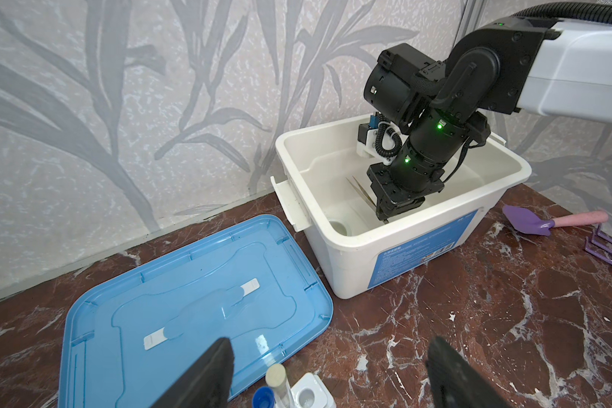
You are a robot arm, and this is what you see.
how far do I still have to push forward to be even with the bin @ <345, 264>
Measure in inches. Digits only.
7.4

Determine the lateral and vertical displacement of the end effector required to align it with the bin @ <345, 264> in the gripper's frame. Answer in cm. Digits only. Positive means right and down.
[2.2, 11.1]

